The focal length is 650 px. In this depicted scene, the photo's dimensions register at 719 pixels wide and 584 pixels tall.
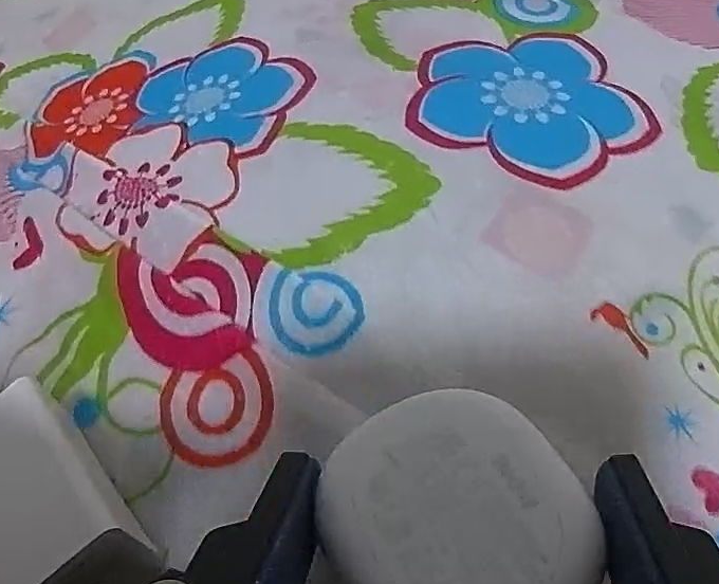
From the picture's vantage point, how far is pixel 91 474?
12.0cm

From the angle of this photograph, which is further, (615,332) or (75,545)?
(615,332)

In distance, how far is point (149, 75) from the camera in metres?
0.24

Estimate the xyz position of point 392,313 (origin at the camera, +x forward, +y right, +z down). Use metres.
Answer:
(0.158, 0.008, 0.005)

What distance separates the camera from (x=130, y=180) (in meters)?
0.20

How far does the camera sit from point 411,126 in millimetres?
200

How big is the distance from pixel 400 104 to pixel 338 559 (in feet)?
0.49

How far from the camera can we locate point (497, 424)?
110 mm

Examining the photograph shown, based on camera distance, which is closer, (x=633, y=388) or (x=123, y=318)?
(x=633, y=388)

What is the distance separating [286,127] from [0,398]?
0.406ft

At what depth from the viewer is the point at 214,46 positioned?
0.25 meters

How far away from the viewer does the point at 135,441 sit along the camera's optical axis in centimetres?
14.6

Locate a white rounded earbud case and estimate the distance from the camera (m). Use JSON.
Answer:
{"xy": [463, 550], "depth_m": 0.097}

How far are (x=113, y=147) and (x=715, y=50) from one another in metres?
0.23

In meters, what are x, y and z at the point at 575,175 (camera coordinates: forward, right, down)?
(0.179, 0.062, -0.034)

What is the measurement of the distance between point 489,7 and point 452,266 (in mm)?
137

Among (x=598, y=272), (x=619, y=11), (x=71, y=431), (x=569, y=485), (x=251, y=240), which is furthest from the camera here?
(x=619, y=11)

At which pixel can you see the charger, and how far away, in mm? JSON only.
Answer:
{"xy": [36, 508], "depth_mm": 112}

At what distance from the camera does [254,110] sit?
0.22 meters
